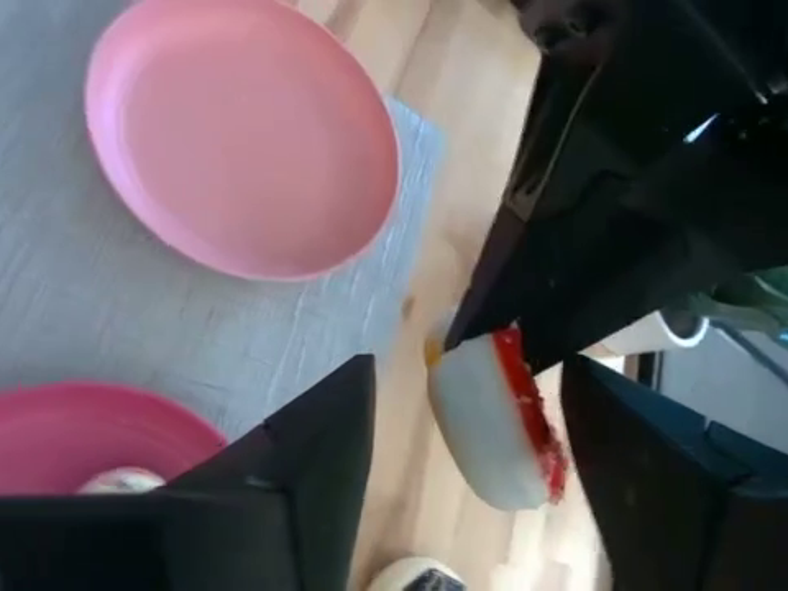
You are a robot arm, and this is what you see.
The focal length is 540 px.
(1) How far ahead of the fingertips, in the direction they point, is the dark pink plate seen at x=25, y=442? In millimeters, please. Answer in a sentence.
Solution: In the pointing direction, the distance still to close between the jaws and the dark pink plate seen at x=25, y=442 is 118 millimeters.
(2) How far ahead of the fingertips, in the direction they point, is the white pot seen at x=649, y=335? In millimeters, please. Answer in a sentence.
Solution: In the pointing direction, the distance still to close between the jaws and the white pot seen at x=649, y=335 is 353 millimeters.
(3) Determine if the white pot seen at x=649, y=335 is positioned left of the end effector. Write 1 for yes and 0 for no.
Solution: 0
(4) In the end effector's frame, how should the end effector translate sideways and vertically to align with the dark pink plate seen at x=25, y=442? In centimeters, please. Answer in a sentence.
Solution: The gripper should go 20.7 centimeters to the left and 10.0 centimeters down.
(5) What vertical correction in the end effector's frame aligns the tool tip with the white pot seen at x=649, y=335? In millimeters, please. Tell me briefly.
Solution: Move the gripper 151 millimeters down.
